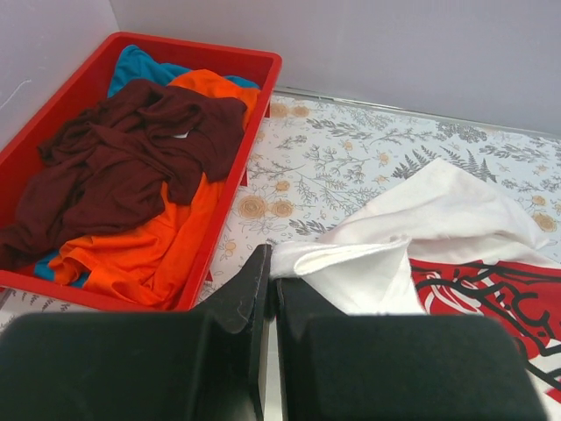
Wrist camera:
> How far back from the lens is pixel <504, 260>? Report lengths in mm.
411 millimetres
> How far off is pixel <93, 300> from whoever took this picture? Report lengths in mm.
310 millimetres
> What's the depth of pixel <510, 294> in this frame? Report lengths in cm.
39.6 centimetres
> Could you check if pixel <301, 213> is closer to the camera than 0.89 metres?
yes
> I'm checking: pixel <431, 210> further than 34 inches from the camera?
no
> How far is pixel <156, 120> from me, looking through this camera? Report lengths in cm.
46.0 centimetres
